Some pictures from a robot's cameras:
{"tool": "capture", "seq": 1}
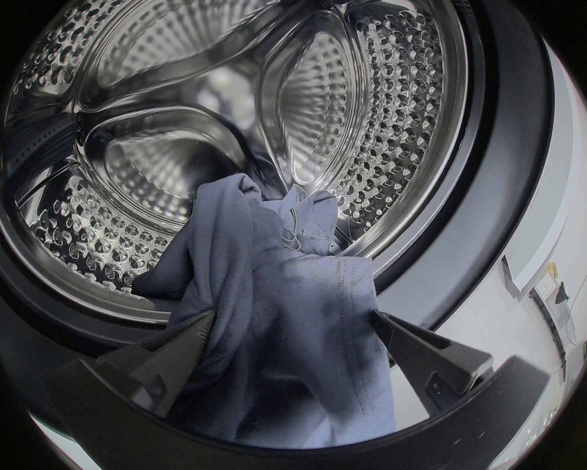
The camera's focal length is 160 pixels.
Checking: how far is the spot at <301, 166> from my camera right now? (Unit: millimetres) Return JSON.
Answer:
{"estimate_mm": 293}
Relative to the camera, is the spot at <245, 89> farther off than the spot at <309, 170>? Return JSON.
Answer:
{"estimate": false}
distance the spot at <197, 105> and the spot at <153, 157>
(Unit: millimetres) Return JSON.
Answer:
{"estimate_mm": 103}
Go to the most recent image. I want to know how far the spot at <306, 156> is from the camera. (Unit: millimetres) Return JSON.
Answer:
{"estimate_mm": 287}
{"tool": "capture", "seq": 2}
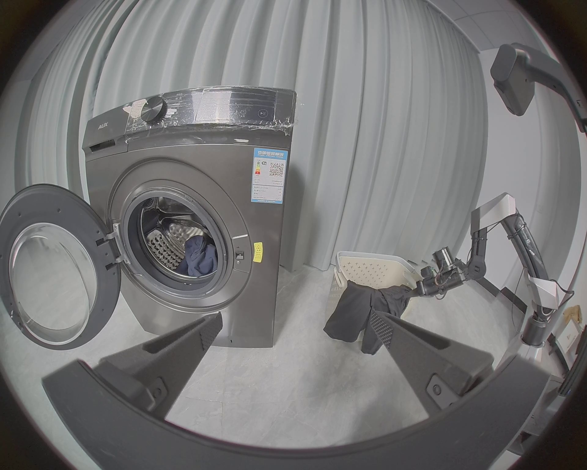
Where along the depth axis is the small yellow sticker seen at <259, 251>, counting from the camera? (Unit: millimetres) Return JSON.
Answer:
{"estimate_mm": 374}
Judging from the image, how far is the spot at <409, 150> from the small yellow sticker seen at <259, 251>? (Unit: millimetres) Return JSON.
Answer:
{"estimate_mm": 1197}
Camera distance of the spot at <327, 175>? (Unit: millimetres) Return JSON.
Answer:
{"estimate_mm": 918}
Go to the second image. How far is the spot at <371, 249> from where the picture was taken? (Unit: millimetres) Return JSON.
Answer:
{"estimate_mm": 1135}
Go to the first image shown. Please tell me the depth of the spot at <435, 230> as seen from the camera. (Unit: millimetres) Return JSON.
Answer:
{"estimate_mm": 96}
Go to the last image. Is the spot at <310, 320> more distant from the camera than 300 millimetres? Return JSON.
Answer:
{"estimate": true}
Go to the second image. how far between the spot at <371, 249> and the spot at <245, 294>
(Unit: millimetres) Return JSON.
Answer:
{"estimate_mm": 1019}
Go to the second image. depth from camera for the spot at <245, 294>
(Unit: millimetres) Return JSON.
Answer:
{"estimate_mm": 426}
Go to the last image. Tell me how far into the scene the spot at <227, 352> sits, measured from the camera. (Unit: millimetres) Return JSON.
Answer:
{"estimate_mm": 526}
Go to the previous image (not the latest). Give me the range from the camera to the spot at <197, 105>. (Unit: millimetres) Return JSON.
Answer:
{"estimate_mm": 160}
